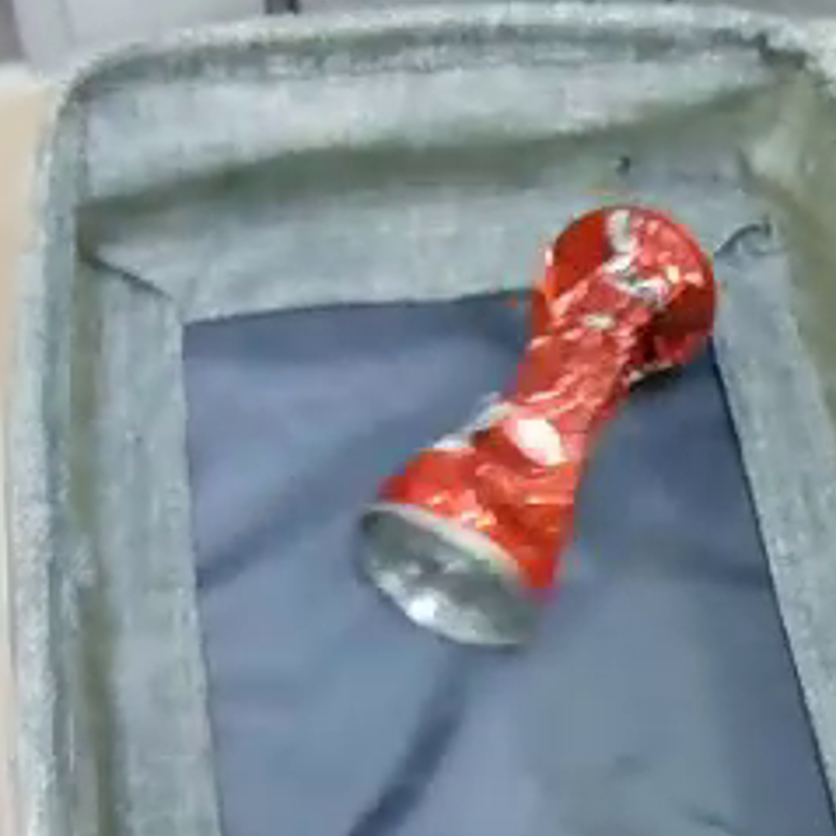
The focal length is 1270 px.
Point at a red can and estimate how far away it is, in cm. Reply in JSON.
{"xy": [547, 414], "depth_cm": 32.2}
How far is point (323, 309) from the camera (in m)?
0.370
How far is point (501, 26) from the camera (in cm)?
34.4
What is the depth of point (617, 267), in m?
0.343
